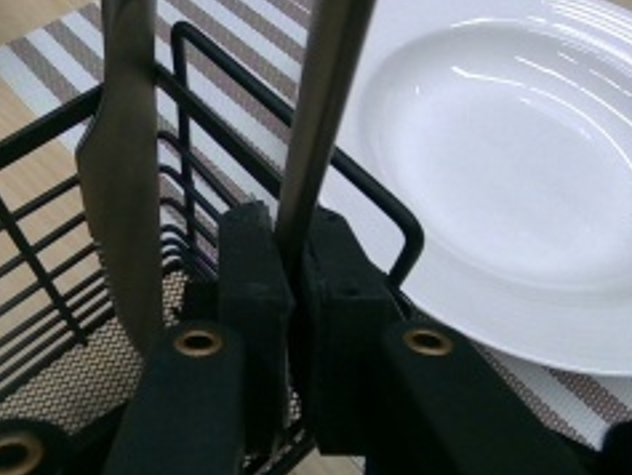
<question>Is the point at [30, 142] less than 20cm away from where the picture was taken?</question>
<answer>Yes.</answer>
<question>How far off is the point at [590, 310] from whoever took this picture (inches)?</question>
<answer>It's roughly 9.1in from the lens.</answer>
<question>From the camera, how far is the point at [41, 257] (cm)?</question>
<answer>The camera is 23.4cm from the point at [41, 257].</answer>
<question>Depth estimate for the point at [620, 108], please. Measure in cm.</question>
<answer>Roughly 30.1cm from the viewpoint.</answer>
